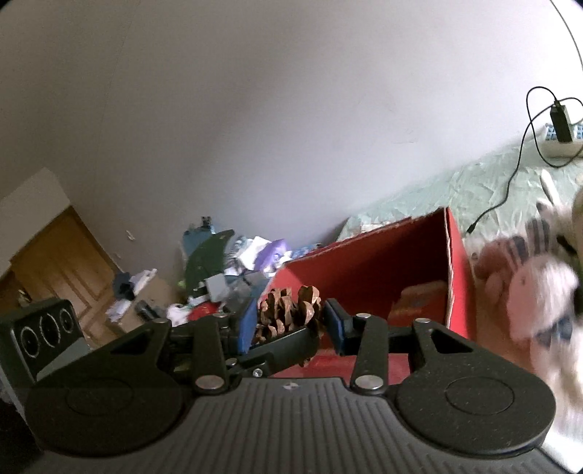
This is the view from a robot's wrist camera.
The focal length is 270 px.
<question>Looking at this photo, what's the depth of the open red cardboard box located at (383, 266)? (in centimeters) No need to be exact. Just the number.</question>
<answer>39</answer>
<question>i need the depth for the spot at pixel (484, 162)
(in centimeters) No need to be exact. Just the number.</question>
<answer>53</answer>
<question>how far is it the open red cardboard box located at (383, 266) to the spot at pixel (131, 264)
(in centimeters) No need to be exact. Just the number.</question>
<answer>214</answer>
<question>i need the depth for the spot at pixel (126, 154)
(in centimeters) No need to be exact. Just the number.</question>
<answer>114</answer>
<question>Let me check the distance from the spot at pixel (123, 326) to the spot at pixel (484, 162). (in centimeters) No need to be exact. Just the number.</question>
<answer>150</answer>
